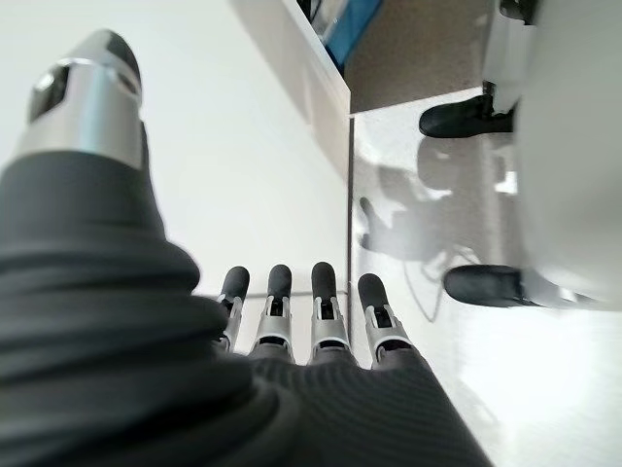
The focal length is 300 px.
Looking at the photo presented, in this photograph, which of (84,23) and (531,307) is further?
(531,307)

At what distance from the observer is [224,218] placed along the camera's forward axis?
0.293 m

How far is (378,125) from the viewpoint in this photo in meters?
0.655

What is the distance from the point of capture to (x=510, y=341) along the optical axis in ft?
1.532

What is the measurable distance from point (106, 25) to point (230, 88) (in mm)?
123

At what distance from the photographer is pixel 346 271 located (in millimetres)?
554

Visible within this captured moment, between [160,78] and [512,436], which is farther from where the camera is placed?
[512,436]

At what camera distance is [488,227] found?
1.699 ft

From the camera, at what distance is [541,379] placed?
0.439m

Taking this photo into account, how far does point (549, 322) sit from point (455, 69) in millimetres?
470

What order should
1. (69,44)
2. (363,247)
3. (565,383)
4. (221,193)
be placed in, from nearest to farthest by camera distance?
(69,44) → (221,193) → (565,383) → (363,247)

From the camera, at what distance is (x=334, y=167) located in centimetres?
53.9

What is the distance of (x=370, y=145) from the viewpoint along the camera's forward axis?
2.144ft

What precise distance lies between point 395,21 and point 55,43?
2.341 ft

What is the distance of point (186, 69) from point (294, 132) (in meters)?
0.186

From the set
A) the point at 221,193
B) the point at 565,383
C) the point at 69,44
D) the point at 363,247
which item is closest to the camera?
the point at 69,44

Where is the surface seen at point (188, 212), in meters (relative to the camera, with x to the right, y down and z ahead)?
(-0.085, -0.003, 0.255)

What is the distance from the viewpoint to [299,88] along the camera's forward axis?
1.442 feet

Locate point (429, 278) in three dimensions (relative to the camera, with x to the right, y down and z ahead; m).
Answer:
(0.247, 0.111, 0.542)

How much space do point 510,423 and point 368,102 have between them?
24.14 inches

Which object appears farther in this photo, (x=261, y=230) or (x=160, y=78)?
(x=261, y=230)

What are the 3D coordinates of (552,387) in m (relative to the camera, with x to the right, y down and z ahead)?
(0.368, 0.239, 0.432)

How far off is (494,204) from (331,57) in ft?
1.234
